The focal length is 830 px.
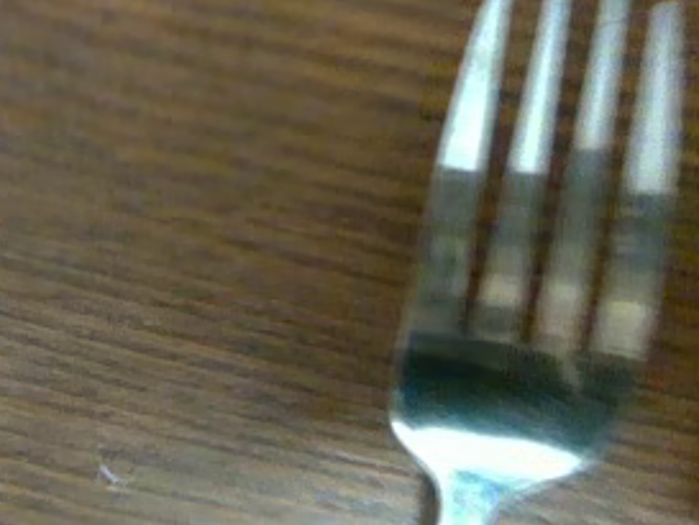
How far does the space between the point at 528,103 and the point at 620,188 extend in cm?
1.5

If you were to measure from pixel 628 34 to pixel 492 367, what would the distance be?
0.140 feet

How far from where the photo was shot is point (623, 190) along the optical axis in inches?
3.98

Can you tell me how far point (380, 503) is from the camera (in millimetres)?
104

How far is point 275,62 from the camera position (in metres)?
0.097

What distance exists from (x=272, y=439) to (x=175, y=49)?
0.048m

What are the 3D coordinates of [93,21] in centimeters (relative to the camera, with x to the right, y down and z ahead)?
(-3.0, -2.8, 9.5)

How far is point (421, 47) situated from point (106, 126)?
0.125ft

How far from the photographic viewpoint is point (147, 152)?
3.83 inches

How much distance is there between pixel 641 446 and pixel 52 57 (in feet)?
0.282

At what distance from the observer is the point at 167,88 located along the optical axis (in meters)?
0.097

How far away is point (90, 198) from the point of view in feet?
0.320

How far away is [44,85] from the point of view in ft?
0.314

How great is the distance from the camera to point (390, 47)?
0.098 meters

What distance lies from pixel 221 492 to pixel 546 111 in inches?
2.41

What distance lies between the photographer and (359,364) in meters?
0.102

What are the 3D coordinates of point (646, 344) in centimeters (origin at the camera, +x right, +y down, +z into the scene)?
(3.7, 1.0, 10.4)

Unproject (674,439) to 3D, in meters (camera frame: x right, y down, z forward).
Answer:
(0.041, 0.022, 0.106)
